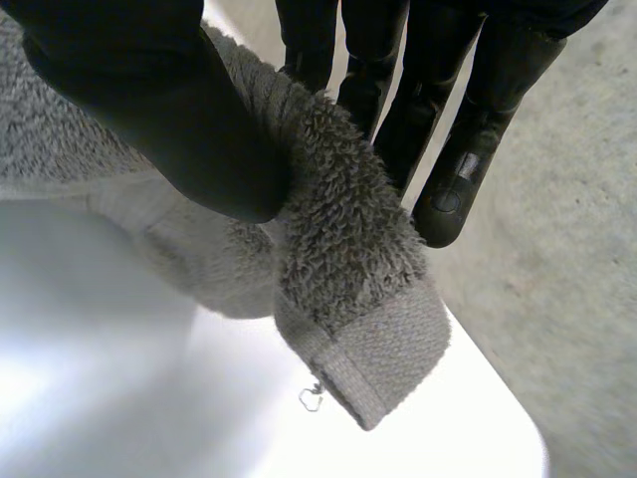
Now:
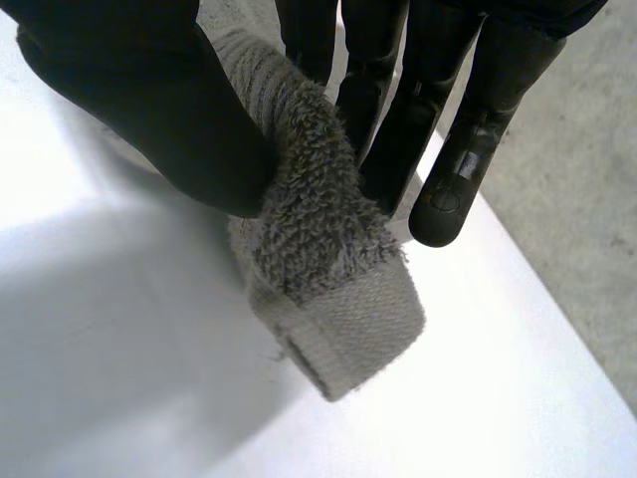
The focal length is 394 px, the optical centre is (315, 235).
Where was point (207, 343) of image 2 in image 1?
[164, 414]
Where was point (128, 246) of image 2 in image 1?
[115, 361]
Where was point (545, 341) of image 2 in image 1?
[449, 374]
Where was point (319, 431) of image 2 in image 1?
[237, 462]
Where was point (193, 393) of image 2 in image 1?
[156, 446]
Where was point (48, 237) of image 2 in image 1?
[70, 365]
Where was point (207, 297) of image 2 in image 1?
[164, 385]
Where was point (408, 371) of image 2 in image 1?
[308, 416]
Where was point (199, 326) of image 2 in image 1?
[159, 405]
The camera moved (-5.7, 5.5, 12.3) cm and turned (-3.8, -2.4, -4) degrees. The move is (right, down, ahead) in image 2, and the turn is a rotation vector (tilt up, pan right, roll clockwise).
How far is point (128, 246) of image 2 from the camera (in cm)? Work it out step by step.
Same point in image 1: (115, 361)
Lens distortion: small
Without the rotation = (115, 361) rotated by (3.8, 2.4, 4) degrees = (132, 318)
Shift in y = 318 - 246 = 72 px
Pixels from centre = 318 - 235 = 83 px
Depth = (focal length × move down - pixels from centre × move ahead) / shift = (394 × 5.5 - 83 × 12.3) / 72 = (2167 - 1020.9) / 72 = 1146.1 / 72 = 15.9 cm
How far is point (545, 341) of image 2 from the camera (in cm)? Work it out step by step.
Same point in image 1: (449, 374)
Lens distortion: small
Without the rotation = (449, 374) rotated by (3.8, 2.4, 4) degrees = (455, 356)
Shift in x = 455 - 545 = -90 px
Pixels from centre = 455 - 315 = 140 px
Depth = (focal length × move right - pixels from centre × move ahead) / shift = (394 × (-5.7) - 140 × 12.3) / (-90) = (-2245.8 - 1722) / (-90) = -3967.8 / (-90) = 44.1 cm
